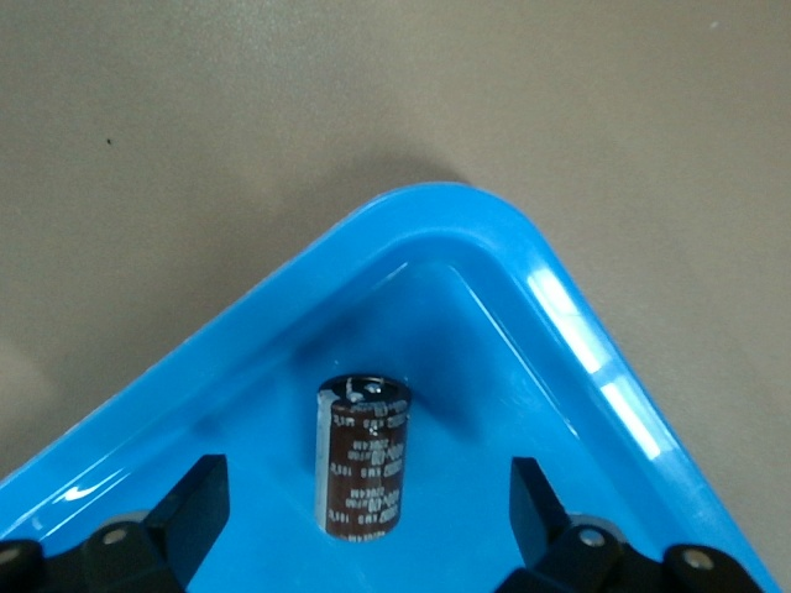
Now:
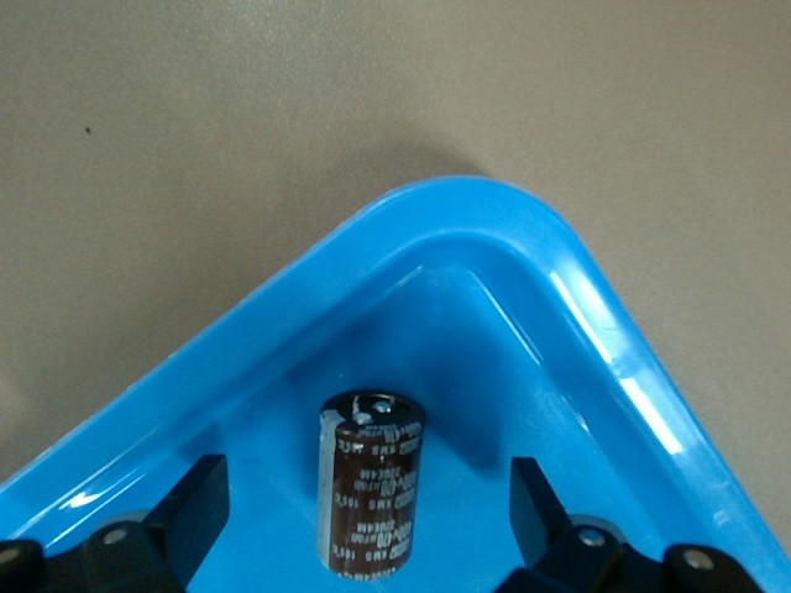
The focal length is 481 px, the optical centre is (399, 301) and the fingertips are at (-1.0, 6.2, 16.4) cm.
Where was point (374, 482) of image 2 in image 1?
[365, 452]
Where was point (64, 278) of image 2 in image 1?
[86, 274]
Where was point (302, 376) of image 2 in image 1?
[300, 361]
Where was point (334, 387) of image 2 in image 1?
[329, 371]
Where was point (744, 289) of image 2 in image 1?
[696, 282]
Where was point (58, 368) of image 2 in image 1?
[80, 355]
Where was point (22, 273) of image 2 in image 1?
[48, 270]
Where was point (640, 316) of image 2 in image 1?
[604, 307]
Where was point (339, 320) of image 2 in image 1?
[333, 310]
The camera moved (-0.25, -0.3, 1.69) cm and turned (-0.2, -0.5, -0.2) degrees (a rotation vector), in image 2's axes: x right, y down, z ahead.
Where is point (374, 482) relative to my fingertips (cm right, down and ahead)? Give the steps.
Same point in image 1: (365, 452)
Lens distortion: small
With the camera's turn undone = (365, 452) rotated by (0.2, 0.5, 0.2) degrees = (369, 450)
Parallax in y = 450 - 482 = -32 px
Pixels from centre = 450 - 301 = 149 px
Depth = (focal length * move down - pixels from centre * move ahead) / parallax = (481 * (-0.3) - 149 * 1.69) / (-32) = (-144.3 - 251.81) / (-32) = -396.11 / (-32) = 12.4 cm
Right of the camera = (x - centre x) * depth / focal length = (374 - 399) * 12.4 / 481 = -0.6 cm
Down from the camera = (y - centre y) * depth / focal length = (482 - 301) * 12.4 / 481 = 4.7 cm
Offset = (right, down, depth) - fingertips = (-0.6, 4.7, 12.4) - (-1.0, 6.2, 16.4) = (0.4, -1.5, -4.0) cm
Between the fingers? no
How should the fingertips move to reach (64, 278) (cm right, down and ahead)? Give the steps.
Same point in image 1: (86, 274)
Lens distortion: small
With the camera's turn undone = (86, 274) rotated by (0.2, 0.5, 0.2) degrees = (92, 271)
Parallax in x = 92 - 64 = 28 px
Pixels from centre = 92 - 399 = -307 px
Depth = (focal length * move right - pixels from centre * move ahead) / parallax = (481 * (-0.25) - (-307) * 1.69) / 28 = (-120.25 - (-518.83)) / 28 = 398.58 / 28 = 14.2 cm
Right of the camera = (x - centre x) * depth / focal length = (64 - 399) * 14.2 / 481 = -9.9 cm
Down from the camera = (y - centre y) * depth / focal length = (278 - 301) * 14.2 / 481 = -0.7 cm
Offset = (right, down, depth) - fingertips = (-9.9, -0.7, 14.2) - (-1.0, 6.2, 16.4) = (-8.9, -6.9, -2.2) cm
Between the fingers? no
